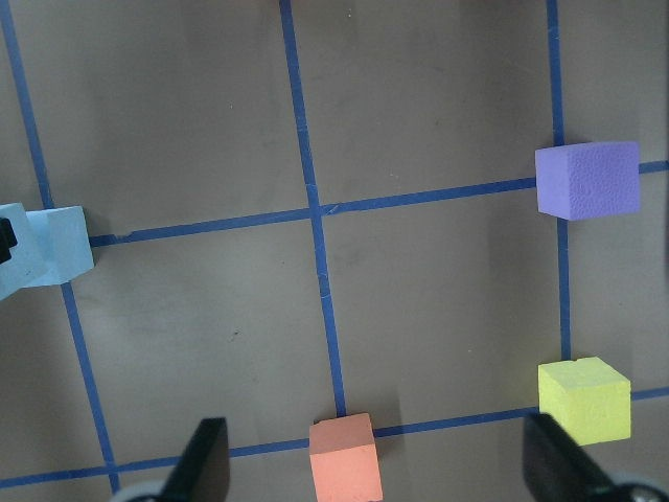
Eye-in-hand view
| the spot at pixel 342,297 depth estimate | 18.9 inches. |
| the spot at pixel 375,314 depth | 19.1 inches. |
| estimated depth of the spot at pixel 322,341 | 19.2 inches. |
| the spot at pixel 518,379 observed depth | 19.8 inches. |
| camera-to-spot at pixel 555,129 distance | 17.9 inches. |
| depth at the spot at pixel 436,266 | 18.8 inches. |
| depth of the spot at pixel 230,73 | 17.2 inches. |
